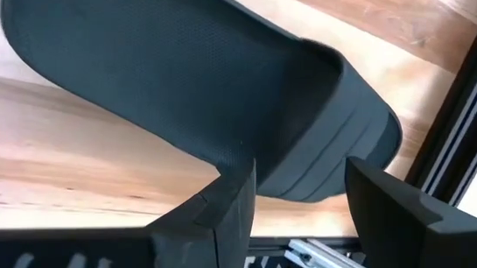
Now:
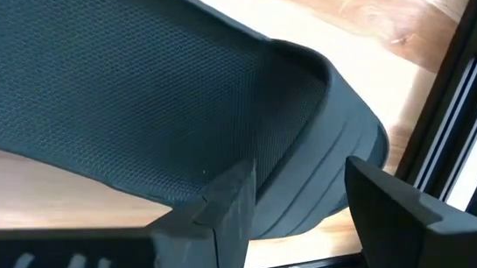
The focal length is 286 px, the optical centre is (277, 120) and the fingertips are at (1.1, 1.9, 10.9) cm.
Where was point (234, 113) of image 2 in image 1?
[267, 96]
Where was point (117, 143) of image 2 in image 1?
[177, 111]
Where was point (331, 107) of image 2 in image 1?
[340, 95]
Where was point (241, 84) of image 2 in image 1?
[272, 72]
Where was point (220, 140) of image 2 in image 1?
[254, 116]
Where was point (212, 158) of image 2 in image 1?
[246, 130]
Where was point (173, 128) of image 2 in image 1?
[218, 104]
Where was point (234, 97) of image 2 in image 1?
[267, 83]
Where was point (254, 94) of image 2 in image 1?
[283, 81]
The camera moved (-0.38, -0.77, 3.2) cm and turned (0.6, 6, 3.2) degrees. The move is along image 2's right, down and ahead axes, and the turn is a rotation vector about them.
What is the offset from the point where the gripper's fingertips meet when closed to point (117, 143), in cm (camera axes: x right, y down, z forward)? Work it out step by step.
Match in image 1: (177, 111)
Lens distortion: small
Corrected for the turn = (177, 111) rotated by (-0.6, -6, -3.2) degrees = (142, 120)
Disparity in x = 142 - 117 = 25 px
Pixels from centre = 142 - 277 = -135 px
Depth = (focal length · move right - pixels from centre · move ahead) / disparity = (286 · (-0.38) - (-135) · 3.2) / 25 = (-108.68 - (-432)) / 25 = 323.32 / 25 = 12.9 cm
Right of the camera = (x - centre x) · depth / focal length = (117 - 277) · 12.9 / 286 = -7.2 cm
Down from the camera = (y - centre y) · depth / focal length = (143 - 120) · 12.9 / 286 = 1.0 cm
Offset = (right, down, depth) - fingertips = (-7.2, 1.0, 12.9) - (1.1, 1.9, 10.9) = (-8.3, -0.9, 2.0) cm
Is that point where the fingertips would close? no
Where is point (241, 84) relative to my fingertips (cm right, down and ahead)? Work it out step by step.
Match in image 1: (272, 72)
Lens distortion: small
Corrected for the turn = (272, 72) rotated by (-0.6, -6, -3.2) degrees = (239, 76)
Disparity in y = 76 - 84 = -8 px, too small to triangulate
Depth by eye ≈ 13.5 cm
Right of the camera = (x - centre x) · depth / focal length = (241 - 277) · 13.5 / 286 = -1.7 cm
Down from the camera = (y - centre y) · depth / focal length = (84 - 120) · 13.5 / 286 = -1.7 cm
Offset = (right, down, depth) - fingertips = (-1.7, -1.7, 13.5) - (1.1, 1.9, 10.9) = (-2.8, -3.6, 2.6) cm
Is that point where the fingertips would close? no
